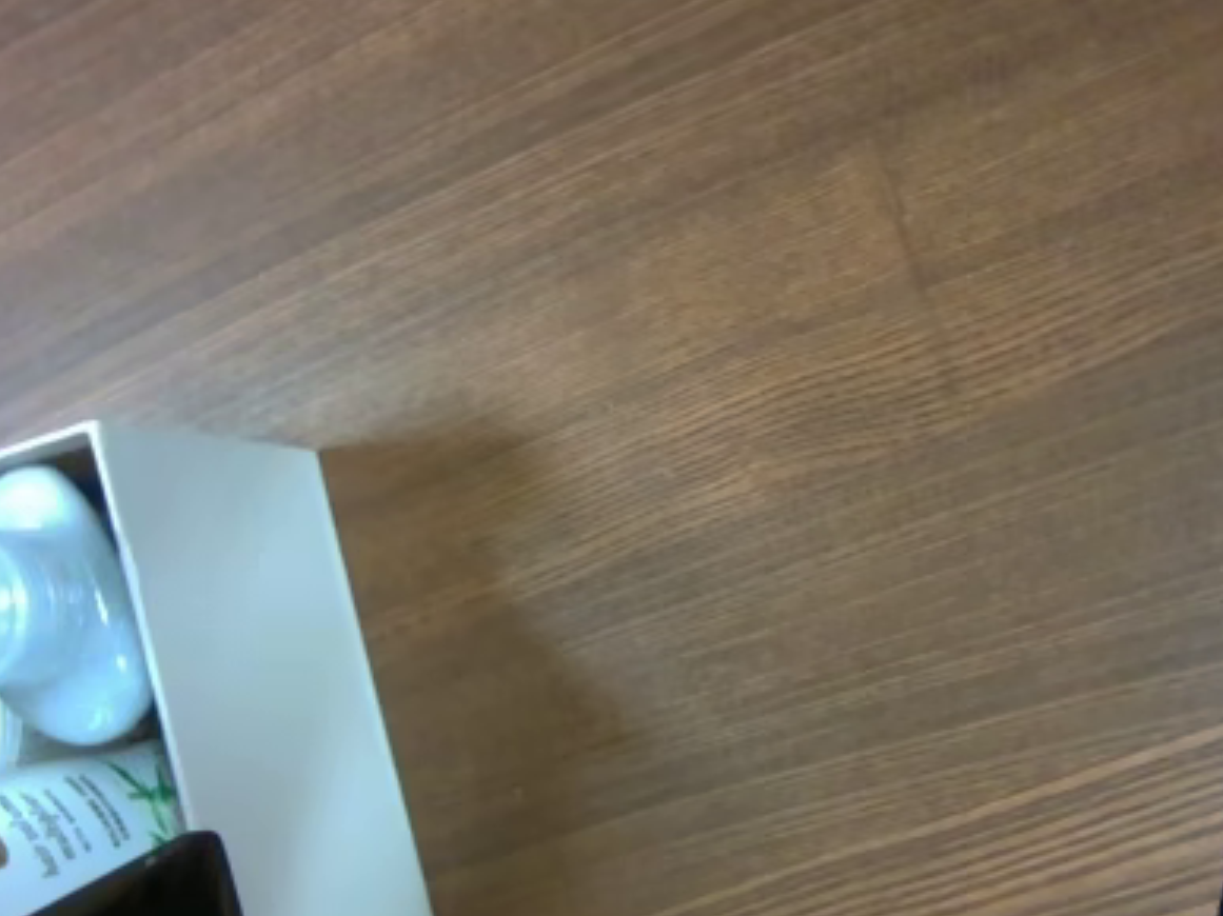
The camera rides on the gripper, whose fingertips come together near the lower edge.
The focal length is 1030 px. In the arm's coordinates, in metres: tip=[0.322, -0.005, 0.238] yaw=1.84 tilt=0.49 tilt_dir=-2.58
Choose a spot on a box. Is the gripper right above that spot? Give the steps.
Box: pixel (213, 500)
Going straight down, the gripper lands at: (874, 647)
Offset right in the picture ≈ -0.200 m
Offset up in the picture ≈ 0.046 m
Picture right, in the arm's axes = (cos(yaw), sin(yaw)) = (cos(1.84), sin(1.84)) = (-0.266, 0.964)
Picture up, in the arm's axes = (-sin(yaw), cos(yaw)) = (-0.964, -0.266)
Move = offset right × picture right + offset up × picture up = -0.200 × (-0.266, 0.964) + 0.046 × (-0.964, -0.266) = (0.009, -0.205) m
Goal = tip + move = (0.322, -0.005) + (0.009, -0.205) = (0.331, -0.210) m
Length of the move = √(0.009² + (-0.205)²) = 0.205 m
Lined up (within 0.02 m)? 0.205 ≥ 0.02, so no
